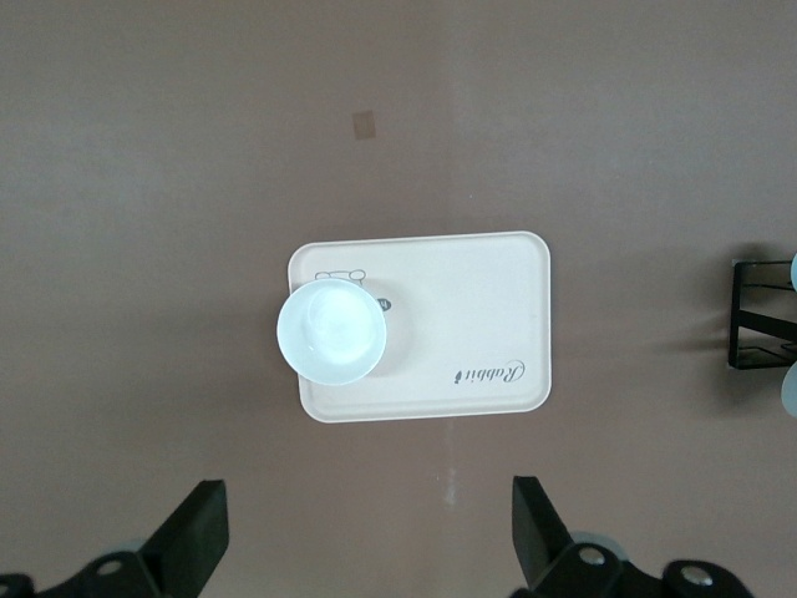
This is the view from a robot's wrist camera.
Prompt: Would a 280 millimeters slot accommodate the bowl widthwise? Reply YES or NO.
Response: YES

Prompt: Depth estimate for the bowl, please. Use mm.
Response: 567 millimeters

